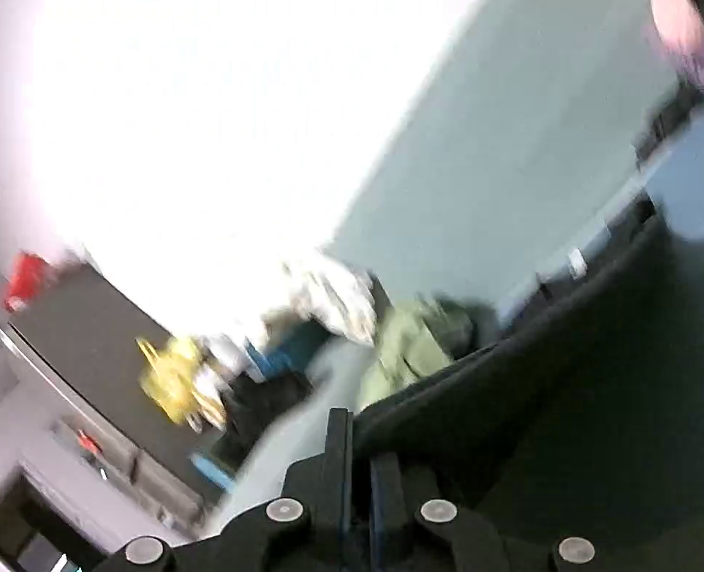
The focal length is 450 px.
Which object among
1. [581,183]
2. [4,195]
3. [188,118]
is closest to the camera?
[581,183]

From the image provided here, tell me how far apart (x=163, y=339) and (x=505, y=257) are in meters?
1.171

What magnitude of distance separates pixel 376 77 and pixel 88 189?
3.413 ft

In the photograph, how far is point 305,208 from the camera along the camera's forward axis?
104.6 cm

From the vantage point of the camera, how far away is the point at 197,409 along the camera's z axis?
4.358 ft

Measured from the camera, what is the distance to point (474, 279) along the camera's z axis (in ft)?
3.173

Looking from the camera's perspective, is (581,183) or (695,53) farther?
(581,183)

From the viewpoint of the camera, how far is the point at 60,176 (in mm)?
1307

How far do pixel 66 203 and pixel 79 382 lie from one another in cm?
63.6

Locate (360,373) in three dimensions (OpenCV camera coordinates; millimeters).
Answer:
(17, 180, 917)

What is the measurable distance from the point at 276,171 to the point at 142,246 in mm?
601

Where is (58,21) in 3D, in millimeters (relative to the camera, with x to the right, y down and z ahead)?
(-874, -796, 960)

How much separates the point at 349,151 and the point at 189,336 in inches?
34.27

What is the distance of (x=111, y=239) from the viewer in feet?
4.514

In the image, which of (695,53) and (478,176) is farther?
(478,176)

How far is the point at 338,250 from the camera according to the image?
1060mm

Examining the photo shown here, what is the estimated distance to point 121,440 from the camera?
1240 mm

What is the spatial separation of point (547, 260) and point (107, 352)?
137.3cm

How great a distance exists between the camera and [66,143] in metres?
1.213

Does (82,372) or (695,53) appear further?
(82,372)

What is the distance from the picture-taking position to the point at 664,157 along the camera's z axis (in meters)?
0.580

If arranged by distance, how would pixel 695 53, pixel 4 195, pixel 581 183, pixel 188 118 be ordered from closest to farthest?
pixel 695 53 < pixel 581 183 < pixel 188 118 < pixel 4 195

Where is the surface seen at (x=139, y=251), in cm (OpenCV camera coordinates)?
(-68.9, -11.5, 134.8)
